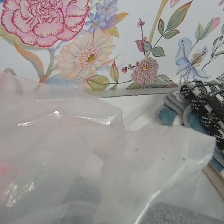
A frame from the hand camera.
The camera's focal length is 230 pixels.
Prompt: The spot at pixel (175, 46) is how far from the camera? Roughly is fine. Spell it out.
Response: Six hundred thirty-four millimetres

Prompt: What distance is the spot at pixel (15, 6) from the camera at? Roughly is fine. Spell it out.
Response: Three hundred ninety-six millimetres

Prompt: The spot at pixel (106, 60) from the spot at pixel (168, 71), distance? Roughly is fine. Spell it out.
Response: Two hundred twenty-one millimetres

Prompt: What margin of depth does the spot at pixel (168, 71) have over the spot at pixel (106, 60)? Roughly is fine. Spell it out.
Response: One hundred thirty millimetres

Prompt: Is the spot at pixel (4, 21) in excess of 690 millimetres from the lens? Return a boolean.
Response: False

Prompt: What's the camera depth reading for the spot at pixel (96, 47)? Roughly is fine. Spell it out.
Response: Five hundred twenty-one millimetres

